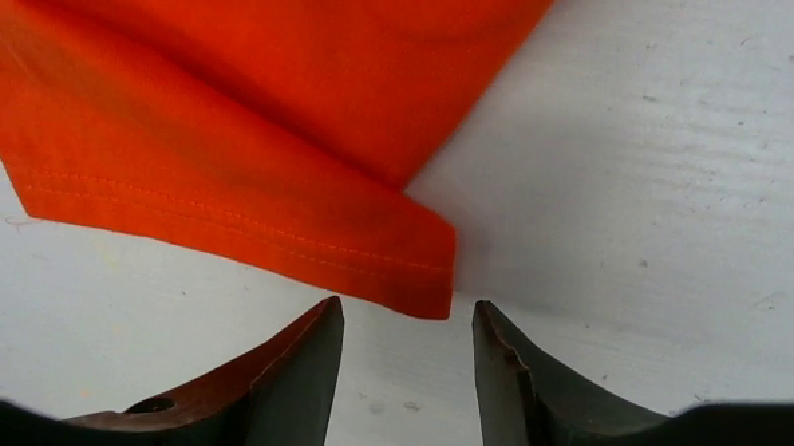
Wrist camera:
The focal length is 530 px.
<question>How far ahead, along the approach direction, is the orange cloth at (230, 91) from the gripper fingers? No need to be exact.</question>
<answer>That'd be 4 cm.</answer>
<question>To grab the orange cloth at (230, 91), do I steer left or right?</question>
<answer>For the orange cloth at (230, 91), it's left.</answer>
